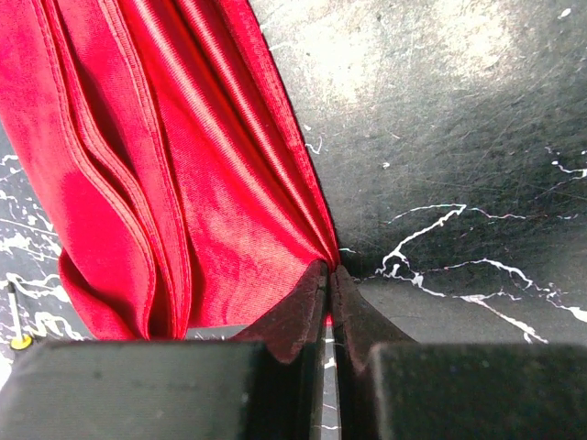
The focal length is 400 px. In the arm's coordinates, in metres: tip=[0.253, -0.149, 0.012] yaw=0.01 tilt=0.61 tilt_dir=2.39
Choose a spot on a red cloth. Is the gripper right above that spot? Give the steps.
Red cloth: pixel (135, 86)
Where the gripper would land: (332, 266)
Offset right in the image ~ -0.077 m
Offset up in the image ~ 0.063 m
Image right, in the arm's axes = (cos(yaw), sin(yaw)) = (cos(0.01), sin(0.01)) = (1.000, 0.010)
Image up, in the arm's axes = (-sin(yaw), cos(yaw)) = (-0.010, 1.000)
Move = offset right * image right + offset up * image up = -0.077 * (1.000, 0.010) + 0.063 * (-0.010, 1.000) = (-0.078, 0.062) m
Target = tip + move = (0.253, -0.149) + (-0.078, 0.062) = (0.175, -0.087) m
Length of the move = sqrt((-0.078)**2 + 0.062**2) = 0.100 m
Lined up (within 0.02 m)? 0.100 >= 0.02, so no
